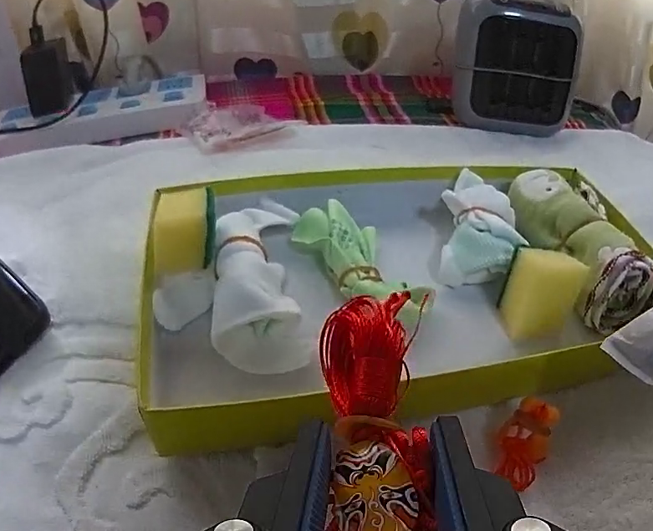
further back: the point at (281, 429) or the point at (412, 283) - the point at (412, 283)
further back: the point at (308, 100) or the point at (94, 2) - the point at (308, 100)
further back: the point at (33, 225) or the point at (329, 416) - the point at (33, 225)
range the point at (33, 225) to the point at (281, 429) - 0.236 metres
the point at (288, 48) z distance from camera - 0.518 metres
